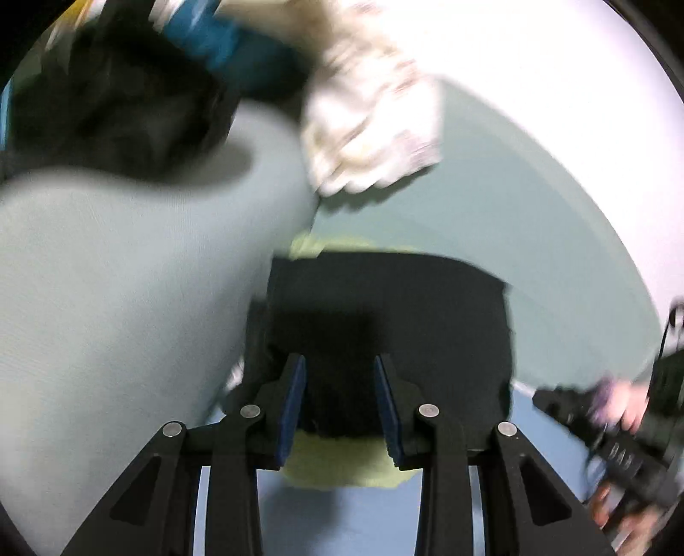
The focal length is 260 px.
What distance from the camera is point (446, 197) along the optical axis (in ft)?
1.111

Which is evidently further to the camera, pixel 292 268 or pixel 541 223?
pixel 541 223

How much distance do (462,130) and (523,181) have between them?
12.0cm

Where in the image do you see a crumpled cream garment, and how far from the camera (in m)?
[372, 141], 0.275 m

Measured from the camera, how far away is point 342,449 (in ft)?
0.634

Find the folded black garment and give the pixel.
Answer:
(385, 325)

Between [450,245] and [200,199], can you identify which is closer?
[200,199]

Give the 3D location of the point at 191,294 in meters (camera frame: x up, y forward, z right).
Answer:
(-0.005, 0.164, -0.103)

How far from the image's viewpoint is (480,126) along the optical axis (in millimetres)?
269

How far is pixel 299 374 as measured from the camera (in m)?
0.105

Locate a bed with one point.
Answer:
(107, 321)

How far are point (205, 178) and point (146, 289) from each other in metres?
0.097

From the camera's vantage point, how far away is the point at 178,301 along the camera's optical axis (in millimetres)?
152

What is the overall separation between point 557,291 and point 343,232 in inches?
16.30

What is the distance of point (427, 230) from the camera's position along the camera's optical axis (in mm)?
375

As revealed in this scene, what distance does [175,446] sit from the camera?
5.6cm

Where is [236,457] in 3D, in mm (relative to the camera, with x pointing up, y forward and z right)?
(-45, 55, -27)

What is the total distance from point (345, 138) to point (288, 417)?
292 millimetres

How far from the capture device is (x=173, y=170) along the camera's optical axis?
0.142m

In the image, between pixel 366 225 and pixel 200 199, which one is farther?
pixel 366 225
